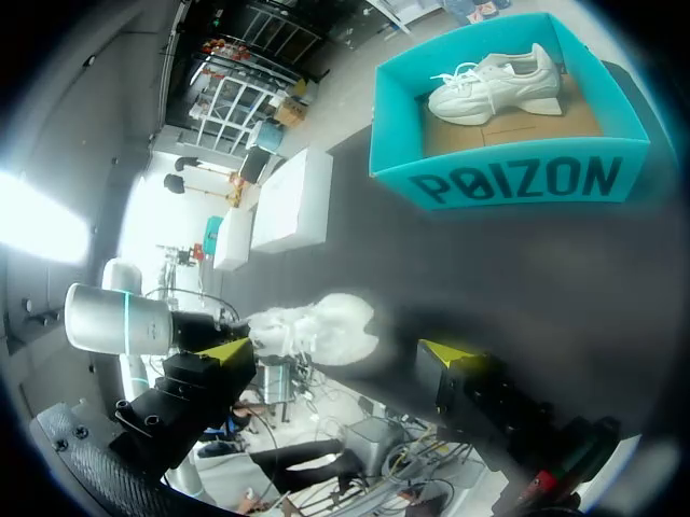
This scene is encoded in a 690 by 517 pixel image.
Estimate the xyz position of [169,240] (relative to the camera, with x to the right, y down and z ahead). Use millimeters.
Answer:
(-3190, -360, 3450)

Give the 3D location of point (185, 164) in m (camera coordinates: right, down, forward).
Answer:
(-3.123, -1.961, 3.610)

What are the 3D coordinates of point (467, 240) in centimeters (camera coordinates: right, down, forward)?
(21.7, -3.2, 33.8)

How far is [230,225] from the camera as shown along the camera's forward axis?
3.881ft

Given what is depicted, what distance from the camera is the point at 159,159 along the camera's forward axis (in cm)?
333.9

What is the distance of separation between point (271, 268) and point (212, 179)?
14.067ft

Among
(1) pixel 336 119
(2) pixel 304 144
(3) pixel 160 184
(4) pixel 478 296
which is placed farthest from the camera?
(3) pixel 160 184

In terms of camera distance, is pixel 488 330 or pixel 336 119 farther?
pixel 336 119

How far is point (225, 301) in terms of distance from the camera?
1570 mm

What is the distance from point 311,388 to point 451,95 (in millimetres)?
2175

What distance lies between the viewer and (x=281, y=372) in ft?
6.455

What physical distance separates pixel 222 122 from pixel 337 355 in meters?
4.324

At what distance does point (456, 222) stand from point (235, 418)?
9.137 feet

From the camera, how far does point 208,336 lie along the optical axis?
0.329 meters

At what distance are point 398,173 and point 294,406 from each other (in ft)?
8.003

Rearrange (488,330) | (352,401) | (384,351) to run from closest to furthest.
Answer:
(488,330), (384,351), (352,401)

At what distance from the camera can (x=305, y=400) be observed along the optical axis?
1.873 metres

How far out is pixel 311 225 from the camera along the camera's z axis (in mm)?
621

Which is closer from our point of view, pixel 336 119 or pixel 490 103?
pixel 490 103

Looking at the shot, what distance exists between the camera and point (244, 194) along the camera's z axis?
4.364m

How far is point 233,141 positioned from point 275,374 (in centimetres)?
473.7

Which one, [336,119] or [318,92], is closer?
[336,119]

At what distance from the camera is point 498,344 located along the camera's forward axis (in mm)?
267
